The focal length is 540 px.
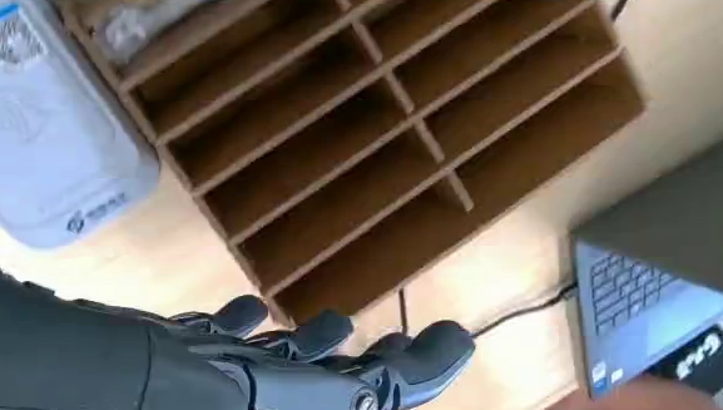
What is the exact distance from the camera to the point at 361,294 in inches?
10.19

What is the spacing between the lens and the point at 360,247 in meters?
0.28

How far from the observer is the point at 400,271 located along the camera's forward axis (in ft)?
0.85

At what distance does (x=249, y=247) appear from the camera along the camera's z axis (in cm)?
27.2

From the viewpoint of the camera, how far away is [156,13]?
0.795 ft

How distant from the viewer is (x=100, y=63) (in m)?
0.22

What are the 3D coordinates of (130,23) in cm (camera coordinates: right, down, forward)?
(-10.3, -8.1, 23.3)

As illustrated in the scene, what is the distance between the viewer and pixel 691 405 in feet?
3.02

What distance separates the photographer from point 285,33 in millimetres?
259

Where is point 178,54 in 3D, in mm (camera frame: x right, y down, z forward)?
(-78, -64, 225)

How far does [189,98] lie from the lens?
0.25 meters

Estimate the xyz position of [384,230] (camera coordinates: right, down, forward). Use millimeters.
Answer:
(11, 13, 285)
